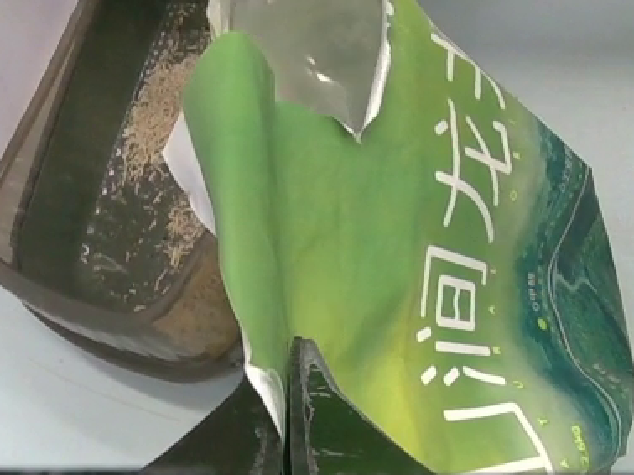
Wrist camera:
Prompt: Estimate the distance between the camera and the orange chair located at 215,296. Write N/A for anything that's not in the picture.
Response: N/A

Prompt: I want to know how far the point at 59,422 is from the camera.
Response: Maybe 21 inches.

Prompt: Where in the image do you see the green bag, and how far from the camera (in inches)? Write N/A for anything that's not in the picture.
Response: 425,267, 7 inches

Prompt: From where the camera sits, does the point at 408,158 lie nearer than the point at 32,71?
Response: Yes.

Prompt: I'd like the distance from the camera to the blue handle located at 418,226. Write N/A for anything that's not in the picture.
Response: N/A

